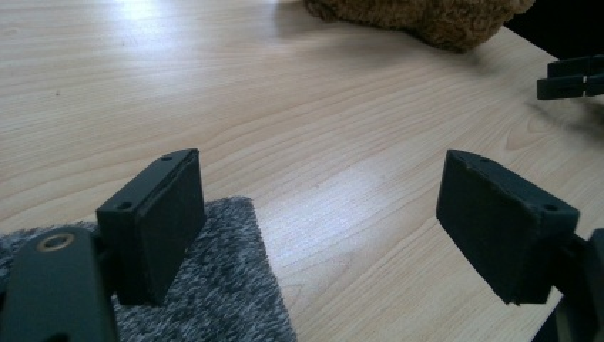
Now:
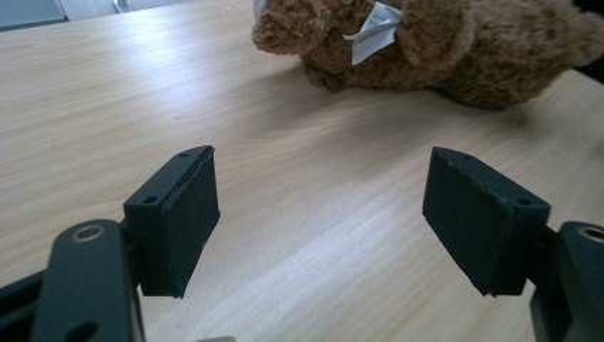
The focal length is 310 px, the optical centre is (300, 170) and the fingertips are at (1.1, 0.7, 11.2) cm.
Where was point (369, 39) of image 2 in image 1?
out of view
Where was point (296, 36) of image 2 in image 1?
out of view
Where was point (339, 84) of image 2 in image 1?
[332, 15]
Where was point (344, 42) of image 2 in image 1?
out of view
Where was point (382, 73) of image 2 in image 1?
[367, 6]
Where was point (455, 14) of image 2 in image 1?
out of view
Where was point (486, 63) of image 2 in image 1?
[448, 3]
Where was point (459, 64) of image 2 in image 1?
[428, 5]
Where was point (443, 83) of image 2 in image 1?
[415, 24]
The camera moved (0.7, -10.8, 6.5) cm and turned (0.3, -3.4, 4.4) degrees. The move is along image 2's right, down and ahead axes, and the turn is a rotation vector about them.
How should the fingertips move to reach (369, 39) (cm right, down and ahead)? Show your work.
Match in image 1: out of view, so can't triangulate
Estimated depth ≈ 24.3 cm
Right of the camera ≈ 5.5 cm
Down from the camera ≈ -10.4 cm
Offset = (right, down, depth) − fingertips = (5.5, -10.4, 24.3) − (1.1, 0.7, 11.2) = (4.4, -11.1, 13.1) cm
Between the fingers? no
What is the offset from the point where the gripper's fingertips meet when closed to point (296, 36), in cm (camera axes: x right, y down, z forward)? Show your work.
Match in image 1: out of view, so can't triangulate
Estimated depth ≈ 23.6 cm
Right of the camera = (x − centre x) × depth ÷ focal length = (296 − 300) × 23.6 ÷ 310 = -0.3 cm
Down from the camera = (y − centre y) × depth ÷ focal length = (36 − 170) × 23.6 ÷ 310 = -10.2 cm
Offset = (right, down, depth) − fingertips = (-0.3, -10.2, 23.6) − (1.1, 0.7, 11.2) = (-1.4, -10.9, 12.4) cm
Between the fingers? no
